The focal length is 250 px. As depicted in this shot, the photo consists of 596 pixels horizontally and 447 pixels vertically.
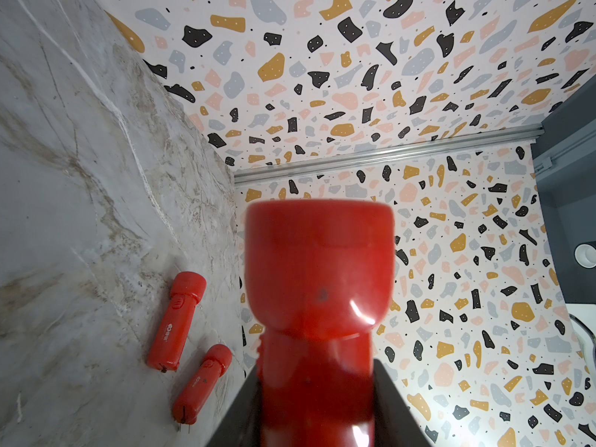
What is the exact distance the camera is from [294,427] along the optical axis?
6.8cm

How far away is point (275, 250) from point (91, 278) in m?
0.280

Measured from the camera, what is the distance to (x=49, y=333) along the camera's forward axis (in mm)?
216

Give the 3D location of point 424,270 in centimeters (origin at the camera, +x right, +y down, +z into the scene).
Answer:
(37.8, 13.3, 72.0)

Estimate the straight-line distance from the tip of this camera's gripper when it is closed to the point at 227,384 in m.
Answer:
0.521

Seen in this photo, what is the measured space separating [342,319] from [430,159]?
84.8cm

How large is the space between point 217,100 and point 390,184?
531 millimetres

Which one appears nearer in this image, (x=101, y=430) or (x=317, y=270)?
(x=317, y=270)

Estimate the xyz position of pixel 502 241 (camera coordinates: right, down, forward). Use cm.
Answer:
(62.7, 5.1, 72.3)

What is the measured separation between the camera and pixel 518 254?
0.714 meters

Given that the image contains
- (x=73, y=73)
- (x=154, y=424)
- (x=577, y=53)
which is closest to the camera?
(x=73, y=73)

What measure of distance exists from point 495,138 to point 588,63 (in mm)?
233

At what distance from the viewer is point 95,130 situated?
29.2 cm

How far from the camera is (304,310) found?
6.4cm

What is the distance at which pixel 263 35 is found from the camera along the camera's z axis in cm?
41.5

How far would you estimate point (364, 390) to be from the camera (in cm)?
7.1

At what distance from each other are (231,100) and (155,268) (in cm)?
34.8

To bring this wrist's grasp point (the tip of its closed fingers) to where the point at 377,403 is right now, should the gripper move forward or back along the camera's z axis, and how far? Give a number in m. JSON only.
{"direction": "back", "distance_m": 0.019}

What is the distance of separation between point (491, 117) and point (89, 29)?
2.852 ft

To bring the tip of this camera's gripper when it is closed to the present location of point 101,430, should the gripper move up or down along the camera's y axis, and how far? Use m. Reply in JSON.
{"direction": "down", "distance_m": 0.131}

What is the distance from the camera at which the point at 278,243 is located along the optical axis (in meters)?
0.066

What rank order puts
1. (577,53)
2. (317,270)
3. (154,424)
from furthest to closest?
1. (577,53)
2. (154,424)
3. (317,270)

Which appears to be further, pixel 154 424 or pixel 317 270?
pixel 154 424

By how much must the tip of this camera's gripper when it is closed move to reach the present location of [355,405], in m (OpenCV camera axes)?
(0.010, -0.005, -0.024)

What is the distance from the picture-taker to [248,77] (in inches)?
19.09

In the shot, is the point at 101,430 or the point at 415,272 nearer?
the point at 101,430

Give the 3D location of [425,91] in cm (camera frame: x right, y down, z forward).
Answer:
(29.3, -28.1, 56.1)
